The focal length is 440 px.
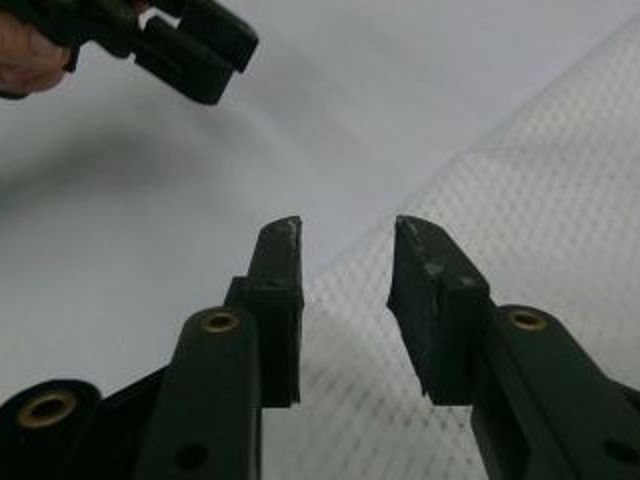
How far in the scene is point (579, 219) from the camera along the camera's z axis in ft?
0.65

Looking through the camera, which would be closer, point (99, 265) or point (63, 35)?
point (63, 35)

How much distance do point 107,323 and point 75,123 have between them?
0.20m

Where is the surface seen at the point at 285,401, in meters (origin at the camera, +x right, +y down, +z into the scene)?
(-0.007, 0.030, 0.081)

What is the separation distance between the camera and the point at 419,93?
0.886 feet

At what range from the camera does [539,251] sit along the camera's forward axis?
0.643ft

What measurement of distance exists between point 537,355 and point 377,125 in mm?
218

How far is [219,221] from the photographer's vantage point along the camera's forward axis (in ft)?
0.83

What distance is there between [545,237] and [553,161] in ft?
0.15

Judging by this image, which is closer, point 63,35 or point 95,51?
point 63,35

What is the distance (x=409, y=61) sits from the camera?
0.948 ft

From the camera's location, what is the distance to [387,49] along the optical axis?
30.1 cm

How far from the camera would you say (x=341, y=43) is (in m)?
0.32

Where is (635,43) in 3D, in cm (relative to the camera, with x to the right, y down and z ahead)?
(18.2, -11.4, 24.8)

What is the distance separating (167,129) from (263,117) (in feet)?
0.24

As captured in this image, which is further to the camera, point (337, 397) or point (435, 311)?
point (337, 397)

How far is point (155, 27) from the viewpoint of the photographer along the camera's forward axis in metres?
0.19
